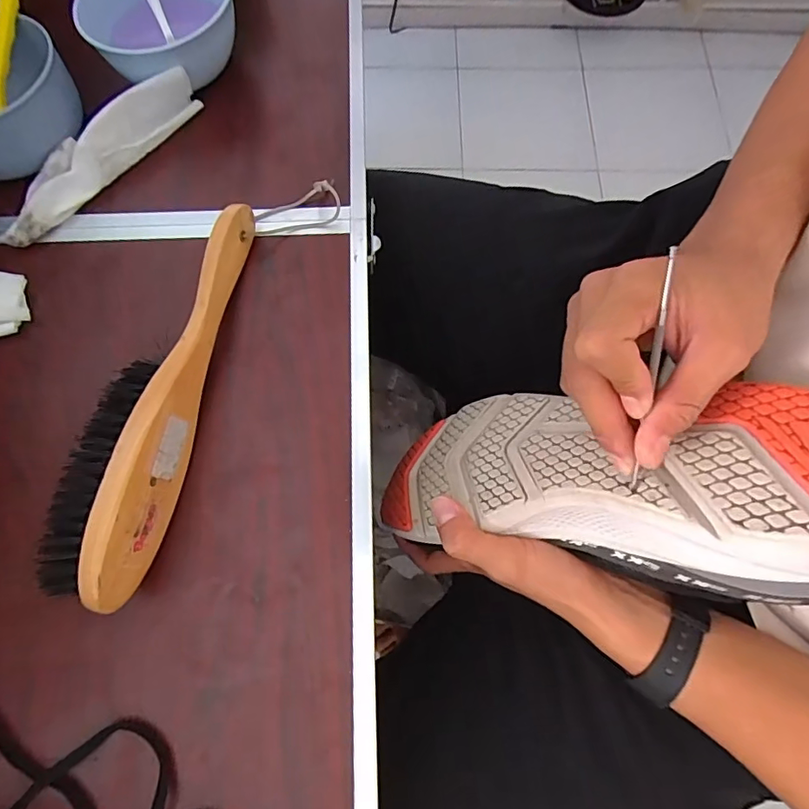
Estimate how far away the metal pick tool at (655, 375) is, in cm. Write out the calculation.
Opposite edges: (673, 247), (635, 491)
Physical size across the line of sight ≈ 11.5 cm
Apparent size = sqrt((673 - 635)^2 + (491 - 247)^2) = 247 px
Focal length ≈ 500 px
Depth = focal length * physical size / apparent size = 500 * 11.5 / 247 = 23.3 cm
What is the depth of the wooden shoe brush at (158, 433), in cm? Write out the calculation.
Opposite edges: (229, 205), (80, 603)
Physical size across the line of sight ≈ 24.5 cm
Apparent size = sqrt((229 - 80)^2 + (603 - 205)^2) = 425 px
Depth = focal length * physical size / apparent size = 500 * 24.5 / 425 = 28.8 cm
